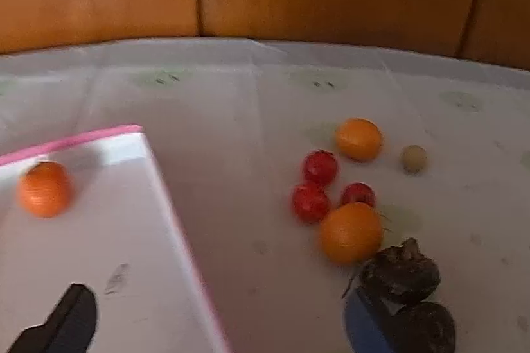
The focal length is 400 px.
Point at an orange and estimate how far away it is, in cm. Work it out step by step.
Location: (349, 231)
Endpoints: (342, 205), (358, 261)
Size in the image = √((358 - 342)² + (261 - 205)²) = 58 px
True size ≈ 3.6 cm
Depth = focal length × true size / size in the image = 400 × 3.6 / 58 = 24.8 cm
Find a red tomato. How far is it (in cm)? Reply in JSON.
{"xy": [310, 201], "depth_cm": 26.3}
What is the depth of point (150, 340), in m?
0.20
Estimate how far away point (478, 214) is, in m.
0.28
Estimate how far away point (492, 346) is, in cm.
19.7
